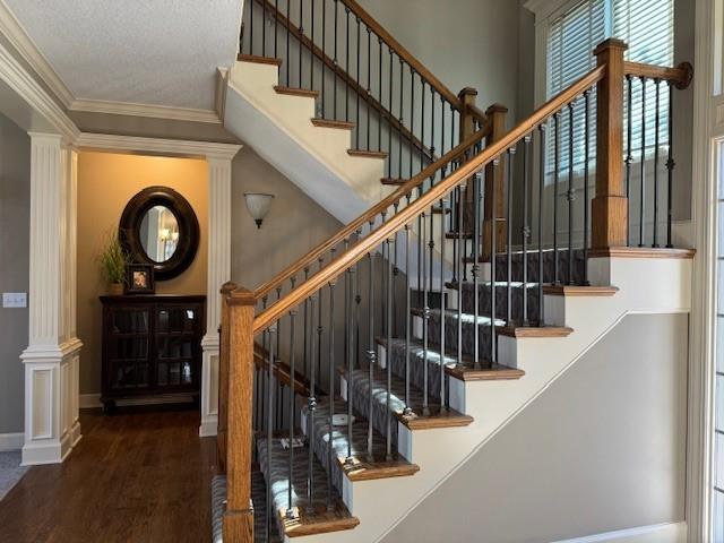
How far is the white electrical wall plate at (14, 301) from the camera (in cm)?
388.6
